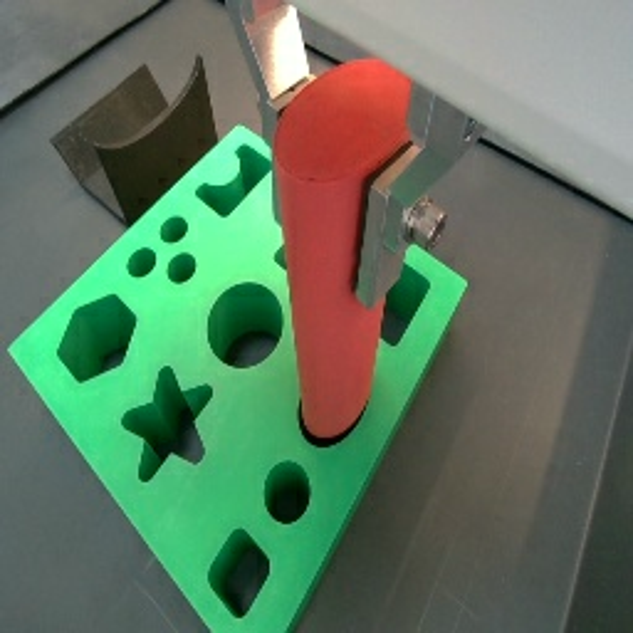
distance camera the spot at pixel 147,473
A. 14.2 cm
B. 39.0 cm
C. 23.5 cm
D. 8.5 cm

C

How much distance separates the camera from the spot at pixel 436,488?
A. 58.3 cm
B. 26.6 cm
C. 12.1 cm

B

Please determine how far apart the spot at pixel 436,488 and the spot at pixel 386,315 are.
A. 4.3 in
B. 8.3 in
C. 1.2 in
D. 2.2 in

A

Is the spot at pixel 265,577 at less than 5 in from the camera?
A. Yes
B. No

B

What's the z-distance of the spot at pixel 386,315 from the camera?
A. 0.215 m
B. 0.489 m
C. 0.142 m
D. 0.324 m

D

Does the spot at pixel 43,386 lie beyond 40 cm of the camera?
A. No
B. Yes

A

